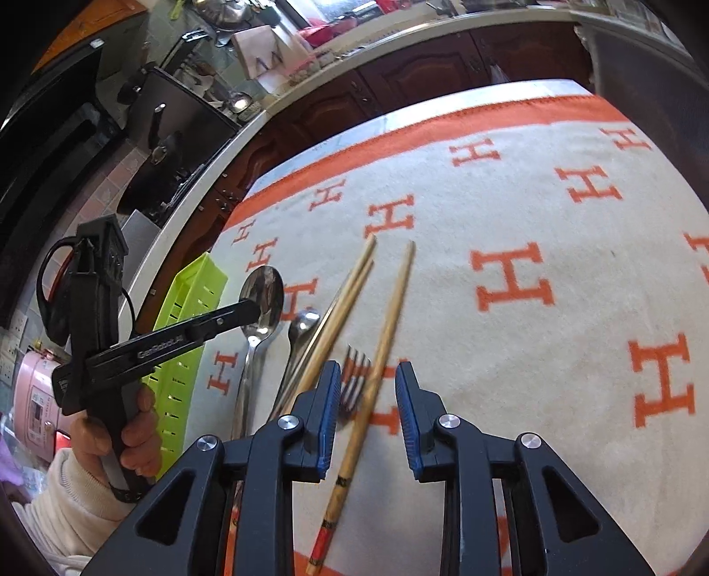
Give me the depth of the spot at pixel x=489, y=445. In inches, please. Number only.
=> 2.7
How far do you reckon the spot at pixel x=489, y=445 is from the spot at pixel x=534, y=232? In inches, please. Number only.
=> 5.6
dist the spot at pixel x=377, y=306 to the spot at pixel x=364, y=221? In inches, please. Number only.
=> 3.8
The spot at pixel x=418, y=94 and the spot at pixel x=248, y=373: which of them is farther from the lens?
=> spot at pixel x=418, y=94
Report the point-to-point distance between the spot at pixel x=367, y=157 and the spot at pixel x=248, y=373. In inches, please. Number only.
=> 11.2
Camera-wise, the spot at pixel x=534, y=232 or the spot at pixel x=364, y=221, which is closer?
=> spot at pixel x=534, y=232
